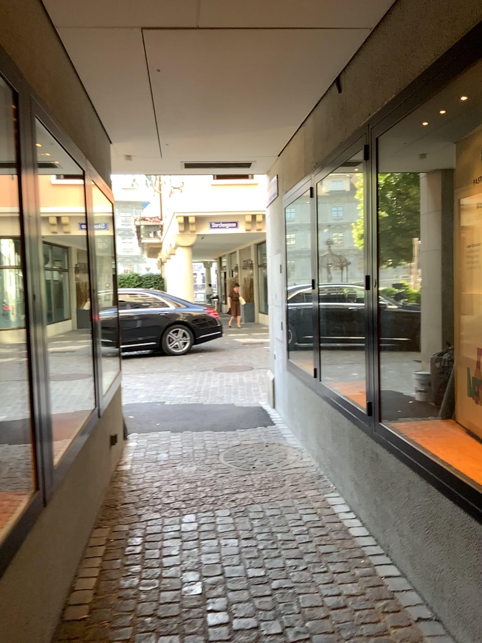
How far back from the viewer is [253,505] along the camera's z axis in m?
3.36

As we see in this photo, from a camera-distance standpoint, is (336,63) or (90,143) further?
(90,143)

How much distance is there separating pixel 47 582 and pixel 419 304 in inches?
84.5

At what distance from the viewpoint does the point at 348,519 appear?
3.09 m

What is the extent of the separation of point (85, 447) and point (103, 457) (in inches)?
21.4

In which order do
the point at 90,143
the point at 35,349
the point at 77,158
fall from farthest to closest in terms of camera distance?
the point at 90,143 → the point at 77,158 → the point at 35,349

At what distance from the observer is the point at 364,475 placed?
3.00 meters

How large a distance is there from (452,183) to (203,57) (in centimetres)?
145

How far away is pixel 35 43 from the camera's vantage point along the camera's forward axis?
6.99 feet

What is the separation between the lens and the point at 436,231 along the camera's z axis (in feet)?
9.09

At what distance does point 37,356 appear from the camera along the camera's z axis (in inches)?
80.7

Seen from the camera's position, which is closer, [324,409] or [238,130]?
[324,409]

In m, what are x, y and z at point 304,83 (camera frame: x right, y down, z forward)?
(0.37, -1.42, 3.22)

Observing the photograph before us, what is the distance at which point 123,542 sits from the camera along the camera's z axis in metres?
2.91

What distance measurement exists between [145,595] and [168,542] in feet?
1.57

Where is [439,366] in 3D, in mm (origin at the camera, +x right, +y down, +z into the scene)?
(1024, 244, 2787)

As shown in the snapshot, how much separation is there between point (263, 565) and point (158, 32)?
2.62m

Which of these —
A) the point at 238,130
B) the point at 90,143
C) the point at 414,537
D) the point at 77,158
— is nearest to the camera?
the point at 414,537

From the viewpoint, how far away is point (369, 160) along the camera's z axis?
9.48 feet

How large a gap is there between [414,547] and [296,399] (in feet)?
7.03

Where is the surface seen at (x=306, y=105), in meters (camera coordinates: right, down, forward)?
(0.43, -1.44, 3.60)

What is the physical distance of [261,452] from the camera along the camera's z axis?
4391 millimetres

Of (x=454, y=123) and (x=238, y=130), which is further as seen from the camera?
(x=238, y=130)
